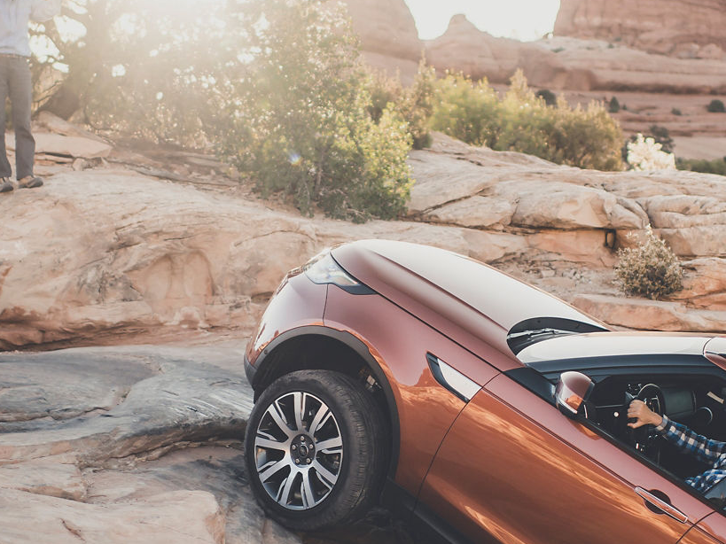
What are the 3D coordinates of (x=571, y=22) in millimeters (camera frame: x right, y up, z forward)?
(22572, 27010, 73323)

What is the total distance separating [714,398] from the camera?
3071 mm

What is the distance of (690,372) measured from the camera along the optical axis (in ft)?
8.42

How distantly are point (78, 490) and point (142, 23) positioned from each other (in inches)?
395

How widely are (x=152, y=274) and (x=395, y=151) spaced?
4441 mm

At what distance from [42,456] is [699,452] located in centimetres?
313

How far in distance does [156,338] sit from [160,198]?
1.62m

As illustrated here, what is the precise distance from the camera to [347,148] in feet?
32.6

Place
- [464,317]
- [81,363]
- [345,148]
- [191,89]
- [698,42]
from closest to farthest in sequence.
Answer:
[464,317], [81,363], [345,148], [191,89], [698,42]

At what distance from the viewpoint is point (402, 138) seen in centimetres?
1128

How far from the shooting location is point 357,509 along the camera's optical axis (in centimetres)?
319

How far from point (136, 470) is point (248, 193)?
643 cm

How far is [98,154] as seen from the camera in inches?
390

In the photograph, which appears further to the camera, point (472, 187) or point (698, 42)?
point (698, 42)

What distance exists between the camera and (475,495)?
2825mm

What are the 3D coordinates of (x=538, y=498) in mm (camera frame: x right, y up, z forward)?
(685, -882, 2652)

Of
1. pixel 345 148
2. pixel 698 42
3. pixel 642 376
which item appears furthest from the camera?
pixel 698 42

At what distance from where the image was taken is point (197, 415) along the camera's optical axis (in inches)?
176

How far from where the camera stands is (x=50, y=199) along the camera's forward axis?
739 cm

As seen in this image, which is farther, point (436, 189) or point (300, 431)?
point (436, 189)

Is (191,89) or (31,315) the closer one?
(31,315)

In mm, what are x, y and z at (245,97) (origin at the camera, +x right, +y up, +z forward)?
(-1827, 2727, 10988)

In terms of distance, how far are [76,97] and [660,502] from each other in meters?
11.8
